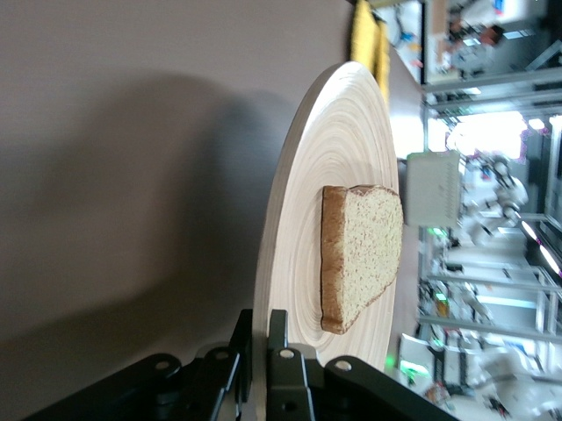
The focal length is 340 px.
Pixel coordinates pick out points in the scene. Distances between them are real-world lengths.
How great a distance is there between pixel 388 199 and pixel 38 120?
0.276 meters

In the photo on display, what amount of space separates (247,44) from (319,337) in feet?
0.792

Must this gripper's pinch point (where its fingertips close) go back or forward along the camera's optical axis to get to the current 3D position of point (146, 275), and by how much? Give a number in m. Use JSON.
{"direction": "forward", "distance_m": 0.028}

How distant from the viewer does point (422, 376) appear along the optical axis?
3.666ft

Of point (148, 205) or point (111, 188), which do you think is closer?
point (111, 188)

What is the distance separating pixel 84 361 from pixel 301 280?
0.131m

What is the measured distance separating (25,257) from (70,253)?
0.060 ft

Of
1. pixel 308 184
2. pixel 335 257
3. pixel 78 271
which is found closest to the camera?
pixel 78 271

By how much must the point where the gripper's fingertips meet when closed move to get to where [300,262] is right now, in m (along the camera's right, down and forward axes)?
(0.022, -0.030, 0.065)

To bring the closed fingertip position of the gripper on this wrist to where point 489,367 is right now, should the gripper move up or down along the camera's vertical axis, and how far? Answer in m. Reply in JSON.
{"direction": "down", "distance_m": 0.428}

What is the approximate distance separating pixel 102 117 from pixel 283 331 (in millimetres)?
133

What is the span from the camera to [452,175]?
1.035m

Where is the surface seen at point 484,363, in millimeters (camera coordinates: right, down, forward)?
(645, 481, 1086)

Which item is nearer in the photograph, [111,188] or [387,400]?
[387,400]

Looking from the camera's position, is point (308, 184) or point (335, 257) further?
point (335, 257)

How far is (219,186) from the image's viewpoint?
0.250 metres

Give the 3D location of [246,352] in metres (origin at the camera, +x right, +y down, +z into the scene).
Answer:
(-0.014, 0.053, 0.131)

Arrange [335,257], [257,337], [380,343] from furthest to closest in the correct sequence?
[380,343], [335,257], [257,337]

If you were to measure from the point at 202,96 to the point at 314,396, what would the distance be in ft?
0.643

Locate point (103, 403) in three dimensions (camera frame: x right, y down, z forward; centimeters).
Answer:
(-4.9, 5.2, 9.2)

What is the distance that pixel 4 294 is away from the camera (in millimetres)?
132

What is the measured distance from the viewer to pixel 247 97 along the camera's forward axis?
0.922 feet

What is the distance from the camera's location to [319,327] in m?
0.261

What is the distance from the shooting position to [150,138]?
19.2 cm

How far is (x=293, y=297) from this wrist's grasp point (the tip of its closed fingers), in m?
0.059

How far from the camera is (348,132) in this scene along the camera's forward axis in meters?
0.266

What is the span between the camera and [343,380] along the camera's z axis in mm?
103
